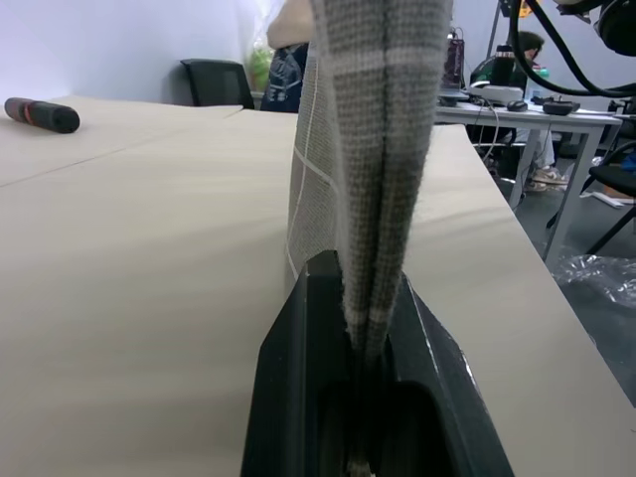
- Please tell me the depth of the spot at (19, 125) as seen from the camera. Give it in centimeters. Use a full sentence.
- The spot at (19, 125) appears at a camera distance of 50cm.
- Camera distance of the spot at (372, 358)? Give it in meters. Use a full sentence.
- Seen from the camera, the spot at (372, 358) lies at a depth of 0.06m.
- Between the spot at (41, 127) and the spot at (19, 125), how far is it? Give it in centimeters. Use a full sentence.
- The straight-line distance between the spot at (19, 125) and the spot at (41, 127) is 5cm.
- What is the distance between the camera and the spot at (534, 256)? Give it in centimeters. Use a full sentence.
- In this image, the depth of the spot at (534, 256) is roughly 25cm.
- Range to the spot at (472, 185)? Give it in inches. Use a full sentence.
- The estimated depth of the spot at (472, 185) from the camera is 15in.
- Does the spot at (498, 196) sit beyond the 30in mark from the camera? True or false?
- False
